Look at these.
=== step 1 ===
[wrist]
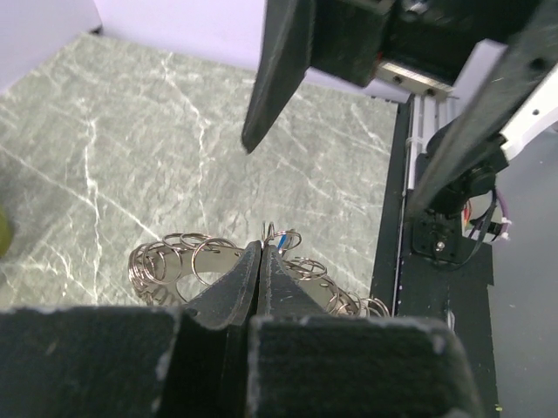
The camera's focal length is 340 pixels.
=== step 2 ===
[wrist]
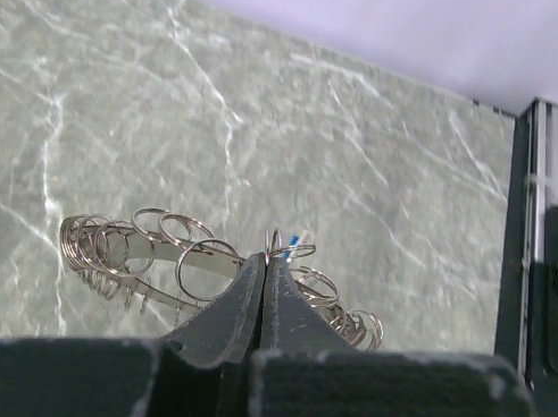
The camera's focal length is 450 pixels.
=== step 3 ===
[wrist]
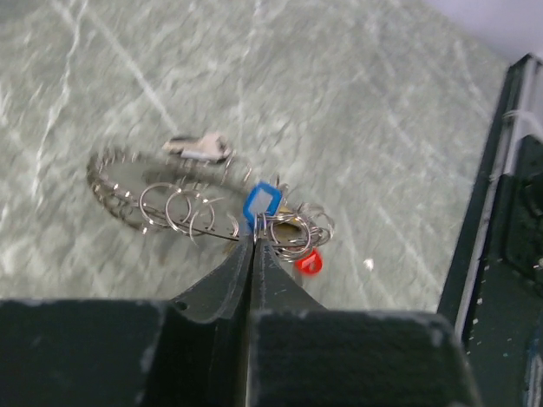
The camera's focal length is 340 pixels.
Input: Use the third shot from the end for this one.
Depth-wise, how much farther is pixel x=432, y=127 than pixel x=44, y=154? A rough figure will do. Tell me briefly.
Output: About 10 cm.
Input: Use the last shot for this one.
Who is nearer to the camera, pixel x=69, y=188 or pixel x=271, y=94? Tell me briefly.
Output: Going with pixel x=69, y=188.
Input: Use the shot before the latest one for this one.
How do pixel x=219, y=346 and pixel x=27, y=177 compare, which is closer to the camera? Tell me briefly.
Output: Should be pixel x=219, y=346.
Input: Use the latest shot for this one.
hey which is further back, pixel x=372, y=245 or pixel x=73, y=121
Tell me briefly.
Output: Farther: pixel x=372, y=245
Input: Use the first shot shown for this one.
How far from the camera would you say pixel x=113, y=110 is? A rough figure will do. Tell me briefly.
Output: Roughly 61 cm.
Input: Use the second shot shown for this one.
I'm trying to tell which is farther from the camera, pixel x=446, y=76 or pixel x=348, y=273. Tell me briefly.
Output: pixel x=446, y=76
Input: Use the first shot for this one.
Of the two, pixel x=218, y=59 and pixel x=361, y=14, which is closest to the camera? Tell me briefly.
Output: Pixel x=361, y=14 is closer.
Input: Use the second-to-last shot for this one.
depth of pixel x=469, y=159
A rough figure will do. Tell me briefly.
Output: It's about 53 cm away.
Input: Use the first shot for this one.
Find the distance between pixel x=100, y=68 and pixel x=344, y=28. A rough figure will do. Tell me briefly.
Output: 66 cm
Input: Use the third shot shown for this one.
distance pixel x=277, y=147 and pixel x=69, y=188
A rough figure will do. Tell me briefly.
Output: approx 17 cm
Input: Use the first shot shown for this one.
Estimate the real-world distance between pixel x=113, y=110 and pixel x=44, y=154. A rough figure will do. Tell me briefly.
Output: I get 14 cm.
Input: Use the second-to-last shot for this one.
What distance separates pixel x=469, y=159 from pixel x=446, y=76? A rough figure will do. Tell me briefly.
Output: About 16 cm, straight-line.
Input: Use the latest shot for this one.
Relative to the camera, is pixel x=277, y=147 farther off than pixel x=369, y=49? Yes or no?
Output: No.
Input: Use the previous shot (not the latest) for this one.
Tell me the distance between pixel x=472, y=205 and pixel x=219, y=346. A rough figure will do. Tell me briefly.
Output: Close to 48 cm.
